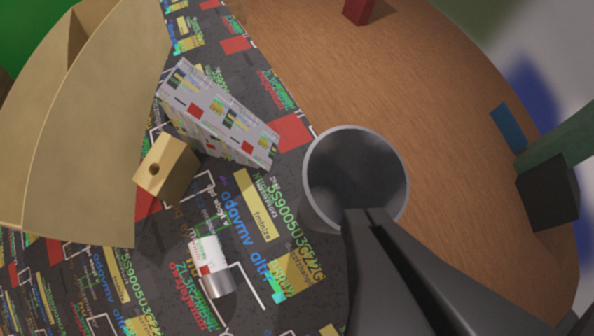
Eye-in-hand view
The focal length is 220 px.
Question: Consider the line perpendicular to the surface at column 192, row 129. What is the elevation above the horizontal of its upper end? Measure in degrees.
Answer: 0°

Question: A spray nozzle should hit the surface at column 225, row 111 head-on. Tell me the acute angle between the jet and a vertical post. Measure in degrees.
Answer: 45°

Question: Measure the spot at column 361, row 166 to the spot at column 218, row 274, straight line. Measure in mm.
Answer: 173 millimetres

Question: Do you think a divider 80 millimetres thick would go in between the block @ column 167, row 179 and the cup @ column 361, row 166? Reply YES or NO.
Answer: YES

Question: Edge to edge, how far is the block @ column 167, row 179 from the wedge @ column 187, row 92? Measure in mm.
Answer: 10 millimetres

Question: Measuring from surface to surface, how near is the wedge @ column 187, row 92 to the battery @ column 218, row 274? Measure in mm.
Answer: 91 millimetres

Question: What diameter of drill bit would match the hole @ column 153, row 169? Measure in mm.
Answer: 14 millimetres

